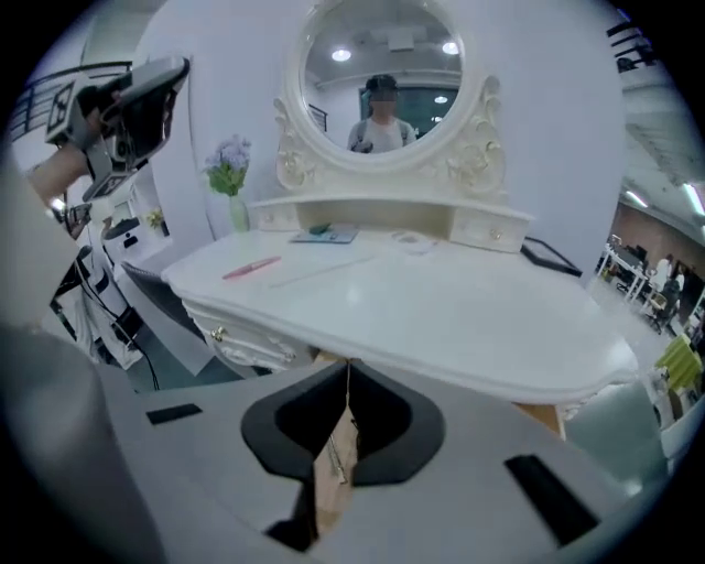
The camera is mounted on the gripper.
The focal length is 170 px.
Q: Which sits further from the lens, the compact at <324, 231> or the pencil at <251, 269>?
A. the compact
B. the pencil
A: A. the compact
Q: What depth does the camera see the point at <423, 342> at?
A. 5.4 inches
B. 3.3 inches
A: A. 5.4 inches
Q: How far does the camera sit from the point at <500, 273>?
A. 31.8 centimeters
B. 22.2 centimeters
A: B. 22.2 centimeters
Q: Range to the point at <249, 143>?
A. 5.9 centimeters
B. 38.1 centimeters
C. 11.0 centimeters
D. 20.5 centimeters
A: B. 38.1 centimeters
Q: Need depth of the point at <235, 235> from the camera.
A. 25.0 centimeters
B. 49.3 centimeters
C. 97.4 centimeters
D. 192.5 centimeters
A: B. 49.3 centimeters
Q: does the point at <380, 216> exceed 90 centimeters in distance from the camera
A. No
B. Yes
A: A. No
